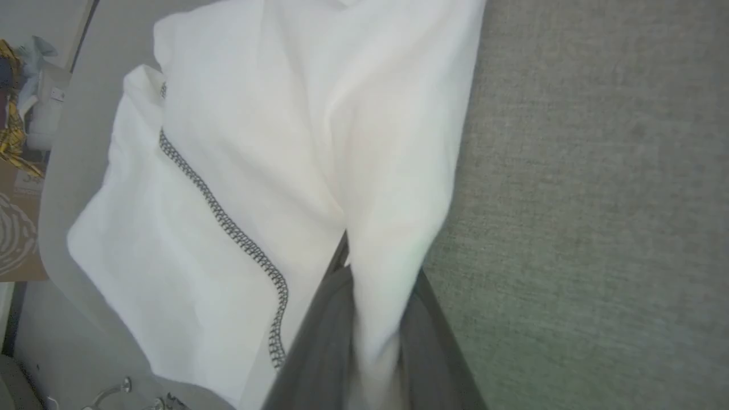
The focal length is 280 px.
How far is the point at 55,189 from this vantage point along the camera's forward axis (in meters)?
0.27

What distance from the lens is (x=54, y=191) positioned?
10.83 inches

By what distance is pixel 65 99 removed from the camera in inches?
11.43

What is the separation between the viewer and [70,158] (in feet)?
0.86

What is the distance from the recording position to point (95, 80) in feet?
0.85

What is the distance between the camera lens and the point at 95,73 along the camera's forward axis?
26.1cm

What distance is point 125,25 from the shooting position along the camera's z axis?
9.64 inches
